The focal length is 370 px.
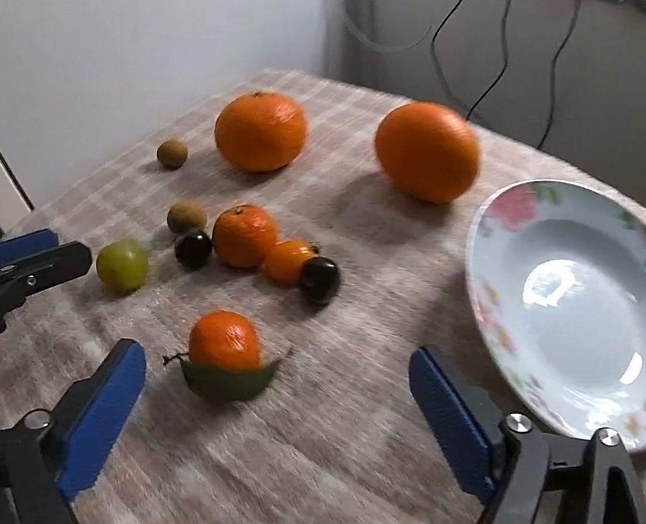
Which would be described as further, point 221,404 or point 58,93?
point 58,93

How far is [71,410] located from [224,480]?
9.4 centimetres

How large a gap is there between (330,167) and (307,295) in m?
0.128

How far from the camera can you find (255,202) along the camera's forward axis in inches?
10.20

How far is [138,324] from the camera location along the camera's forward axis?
190 millimetres

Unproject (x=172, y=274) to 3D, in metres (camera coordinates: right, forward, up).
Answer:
(-0.094, 0.215, -0.008)

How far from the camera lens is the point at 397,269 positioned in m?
0.214

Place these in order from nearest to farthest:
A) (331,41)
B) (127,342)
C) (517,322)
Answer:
(127,342), (517,322), (331,41)

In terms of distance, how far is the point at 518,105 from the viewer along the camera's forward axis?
501 millimetres

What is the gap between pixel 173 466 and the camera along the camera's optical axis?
0.138 metres

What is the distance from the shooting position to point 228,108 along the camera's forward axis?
0.258 meters

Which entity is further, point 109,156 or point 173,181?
point 109,156

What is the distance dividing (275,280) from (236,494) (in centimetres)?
11.8

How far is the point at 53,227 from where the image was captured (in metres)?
0.251

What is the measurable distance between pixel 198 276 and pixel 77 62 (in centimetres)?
26.7

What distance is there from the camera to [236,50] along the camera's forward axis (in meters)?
0.417

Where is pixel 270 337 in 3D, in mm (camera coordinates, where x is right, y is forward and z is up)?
(-26, 185, -39)

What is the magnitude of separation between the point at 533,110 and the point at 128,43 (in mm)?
589

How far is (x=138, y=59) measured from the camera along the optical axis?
0.315 m

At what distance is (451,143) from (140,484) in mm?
252

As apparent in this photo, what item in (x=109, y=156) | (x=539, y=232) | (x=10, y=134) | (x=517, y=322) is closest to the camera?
(x=517, y=322)

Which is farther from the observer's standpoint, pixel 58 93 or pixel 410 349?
pixel 58 93

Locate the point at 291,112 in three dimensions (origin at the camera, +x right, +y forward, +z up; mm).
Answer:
(-22, 262, 115)
